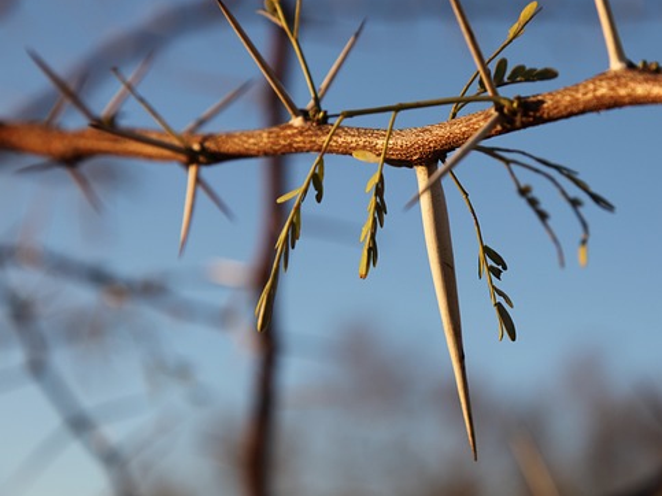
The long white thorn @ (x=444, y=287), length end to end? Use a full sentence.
Tip to tip, the long white thorn @ (x=444, y=287) measures about 4.6 cm.
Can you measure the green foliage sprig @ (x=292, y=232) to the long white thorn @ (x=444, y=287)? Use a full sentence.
A straight line from the green foliage sprig @ (x=292, y=232) to the long white thorn @ (x=444, y=287) would be 3.2 cm long.
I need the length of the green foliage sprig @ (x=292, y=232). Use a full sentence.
The estimated length of the green foliage sprig @ (x=292, y=232) is 3.8 cm.
